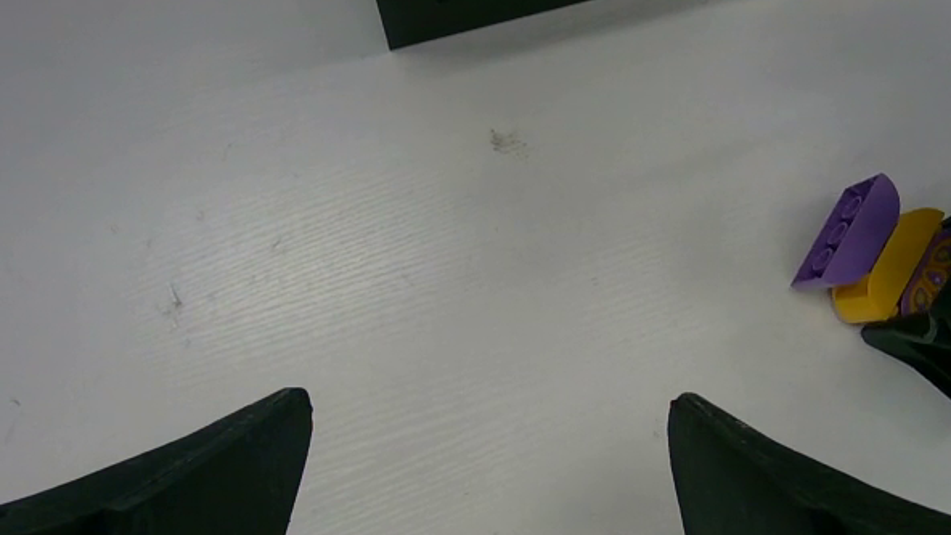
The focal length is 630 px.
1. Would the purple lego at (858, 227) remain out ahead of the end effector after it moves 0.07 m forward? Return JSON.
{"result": true}
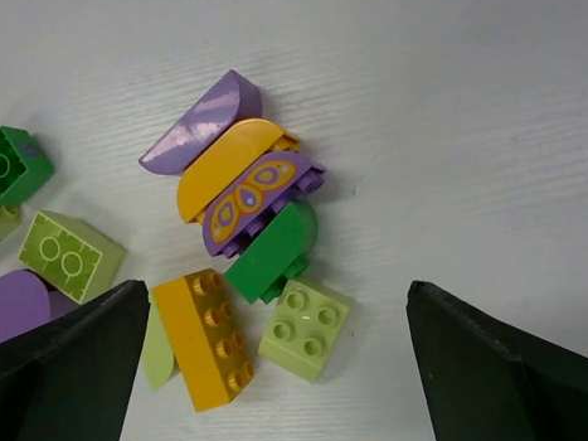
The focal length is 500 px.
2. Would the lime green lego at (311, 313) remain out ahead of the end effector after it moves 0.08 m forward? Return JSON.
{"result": false}
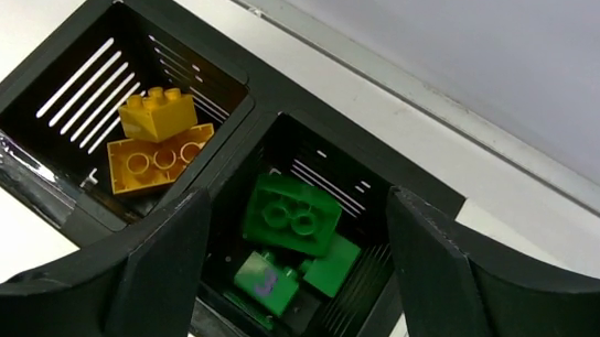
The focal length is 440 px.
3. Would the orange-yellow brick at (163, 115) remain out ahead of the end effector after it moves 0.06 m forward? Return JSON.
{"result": true}
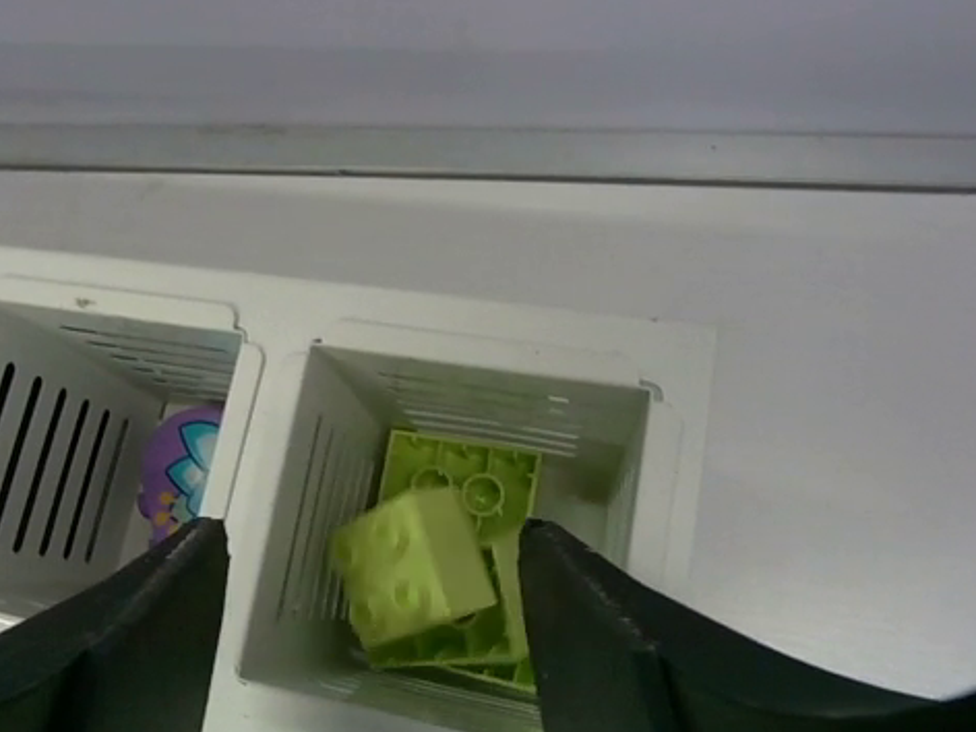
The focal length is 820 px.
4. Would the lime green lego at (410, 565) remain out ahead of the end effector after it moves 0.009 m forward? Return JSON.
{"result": true}
